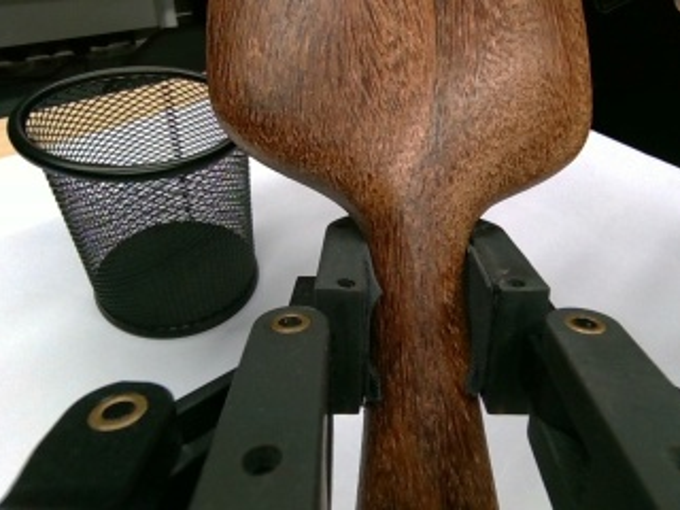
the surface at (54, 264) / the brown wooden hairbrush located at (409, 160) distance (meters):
0.246
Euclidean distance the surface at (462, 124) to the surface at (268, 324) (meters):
0.052
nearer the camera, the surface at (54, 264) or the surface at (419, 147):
surface at (419, 147)
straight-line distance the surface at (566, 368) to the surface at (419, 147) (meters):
0.048
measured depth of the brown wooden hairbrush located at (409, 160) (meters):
0.087
